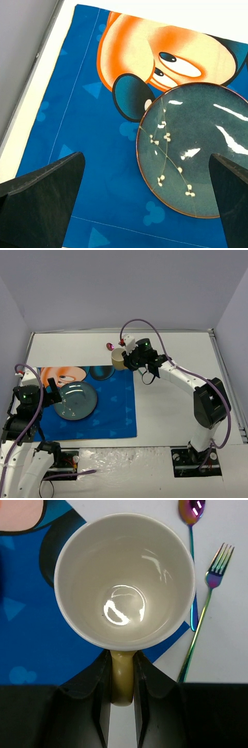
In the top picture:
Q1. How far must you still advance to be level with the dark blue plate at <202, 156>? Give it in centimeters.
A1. 10.8

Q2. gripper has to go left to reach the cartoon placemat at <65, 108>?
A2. Yes

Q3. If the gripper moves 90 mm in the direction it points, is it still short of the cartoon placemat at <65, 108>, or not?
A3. Yes

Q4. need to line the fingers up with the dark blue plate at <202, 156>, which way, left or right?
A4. right

